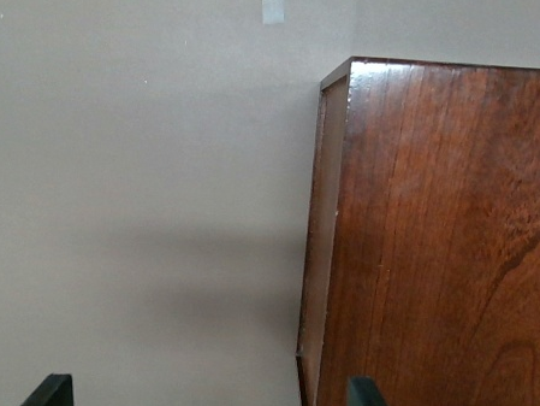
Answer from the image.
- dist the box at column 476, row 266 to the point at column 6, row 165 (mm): 524
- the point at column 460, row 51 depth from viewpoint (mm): 539
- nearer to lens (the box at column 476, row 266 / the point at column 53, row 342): box at column 476, row 266
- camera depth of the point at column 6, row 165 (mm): 550
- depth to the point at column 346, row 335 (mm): 366
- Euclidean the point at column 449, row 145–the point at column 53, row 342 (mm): 530
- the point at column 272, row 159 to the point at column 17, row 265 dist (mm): 351
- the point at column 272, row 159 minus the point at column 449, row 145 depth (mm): 212
